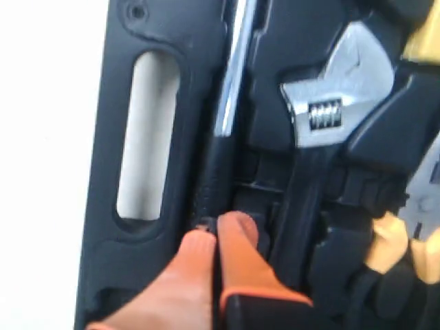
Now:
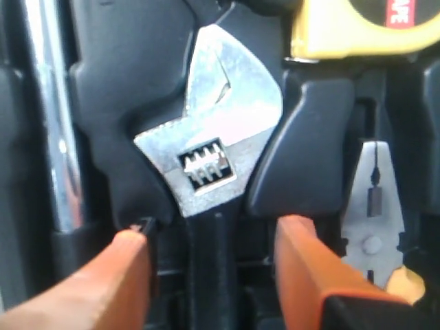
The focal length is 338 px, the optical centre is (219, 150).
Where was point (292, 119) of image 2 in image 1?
[396, 97]
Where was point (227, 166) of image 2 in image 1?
[339, 119]
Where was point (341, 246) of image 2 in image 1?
[402, 199]
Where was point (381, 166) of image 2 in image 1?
out of view
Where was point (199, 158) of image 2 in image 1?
[322, 109]
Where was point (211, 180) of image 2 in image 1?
[325, 126]
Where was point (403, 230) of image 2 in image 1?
out of view
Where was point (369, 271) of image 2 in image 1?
[418, 224]
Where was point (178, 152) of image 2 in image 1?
[310, 101]
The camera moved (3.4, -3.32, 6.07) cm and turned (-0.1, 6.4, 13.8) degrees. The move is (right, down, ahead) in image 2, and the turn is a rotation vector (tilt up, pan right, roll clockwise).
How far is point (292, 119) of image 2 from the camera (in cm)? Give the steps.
In image 1: (396, 97)
Lens distortion: small
Without the rotation = (396, 97) rotated by (0.1, -6.4, -13.8) degrees = (334, 65)
Parallax in y = 65 - 119 = -54 px
Pixels from centre = 65 - 150 = -85 px
Depth = (focal length * move down - pixels from centre * move ahead) / parallax = (338 * (-3.32) - (-85) * 6.07) / (-54) = (-1122.16 - (-515.95)) / (-54) = -606.21 / (-54) = 11.2 cm
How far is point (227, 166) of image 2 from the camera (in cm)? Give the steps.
In image 1: (339, 119)
Lens distortion: small
Without the rotation = (339, 119) rotated by (0.1, -6.4, -13.8) degrees = (288, 97)
Parallax in y = 97 - 166 = -69 px
Pixels from centre = 97 - 150 = -53 px
Depth = (focal length * move down - pixels from centre * move ahead) / parallax = (338 * (-3.32) - (-53) * 6.07) / (-69) = (-1122.16 - (-321.71)) / (-69) = -800.45 / (-69) = 11.6 cm
